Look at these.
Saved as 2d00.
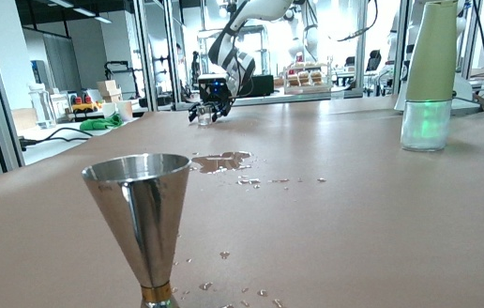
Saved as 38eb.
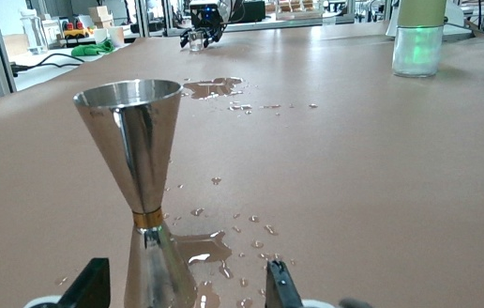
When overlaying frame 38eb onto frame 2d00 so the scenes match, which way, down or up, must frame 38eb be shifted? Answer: Down.
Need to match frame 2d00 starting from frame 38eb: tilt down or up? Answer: Up.
